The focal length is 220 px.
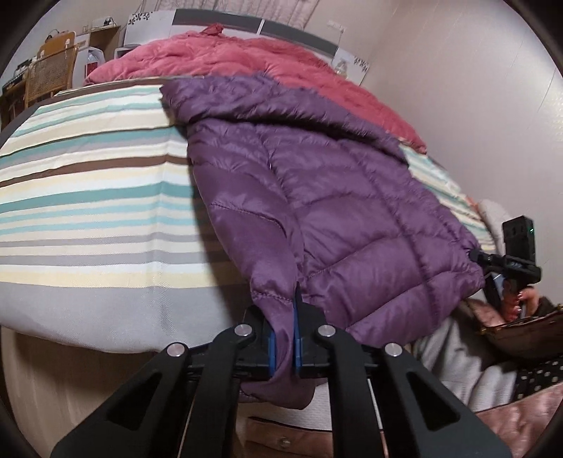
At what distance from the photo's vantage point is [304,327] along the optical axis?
0.079 meters

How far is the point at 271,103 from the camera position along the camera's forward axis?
0.271 meters

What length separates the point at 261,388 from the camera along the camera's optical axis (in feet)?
0.230

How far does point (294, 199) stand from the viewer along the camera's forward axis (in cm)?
18.2

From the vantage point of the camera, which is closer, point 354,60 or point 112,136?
point 112,136

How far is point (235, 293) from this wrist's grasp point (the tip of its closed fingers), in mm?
35

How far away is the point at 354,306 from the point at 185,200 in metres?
0.163

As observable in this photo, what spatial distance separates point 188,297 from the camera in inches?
5.22

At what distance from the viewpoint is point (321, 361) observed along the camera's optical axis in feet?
0.210

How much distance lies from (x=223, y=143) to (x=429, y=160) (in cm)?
85.0

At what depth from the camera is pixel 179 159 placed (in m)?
0.208

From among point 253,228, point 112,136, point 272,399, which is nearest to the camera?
point 272,399

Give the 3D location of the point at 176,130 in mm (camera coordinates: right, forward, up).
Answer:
(-137, 240, 139)

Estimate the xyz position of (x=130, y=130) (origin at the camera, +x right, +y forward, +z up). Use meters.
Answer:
(-0.200, 0.215, 0.142)

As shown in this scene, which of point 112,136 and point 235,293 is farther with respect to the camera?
point 112,136

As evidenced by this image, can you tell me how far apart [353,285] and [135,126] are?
1.064ft

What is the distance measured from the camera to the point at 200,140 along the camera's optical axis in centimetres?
20.4

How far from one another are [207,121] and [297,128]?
13.2 centimetres

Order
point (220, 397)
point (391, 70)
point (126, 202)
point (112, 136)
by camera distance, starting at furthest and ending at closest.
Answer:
1. point (391, 70)
2. point (112, 136)
3. point (126, 202)
4. point (220, 397)

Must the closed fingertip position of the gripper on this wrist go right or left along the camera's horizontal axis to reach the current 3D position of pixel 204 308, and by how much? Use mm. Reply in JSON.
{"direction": "left", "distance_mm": 49}

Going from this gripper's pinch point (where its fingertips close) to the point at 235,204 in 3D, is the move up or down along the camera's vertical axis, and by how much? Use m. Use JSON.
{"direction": "up", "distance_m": 0.056}

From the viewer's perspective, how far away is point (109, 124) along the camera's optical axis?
21.0 cm

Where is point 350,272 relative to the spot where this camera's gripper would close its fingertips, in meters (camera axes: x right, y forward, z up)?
(0.050, 0.015, 0.009)

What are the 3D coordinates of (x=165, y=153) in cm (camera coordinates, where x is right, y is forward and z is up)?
(-12.7, 20.6, 9.2)

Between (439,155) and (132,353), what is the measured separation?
2040 mm

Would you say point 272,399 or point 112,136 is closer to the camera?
point 272,399

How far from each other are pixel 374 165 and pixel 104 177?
13.46 inches
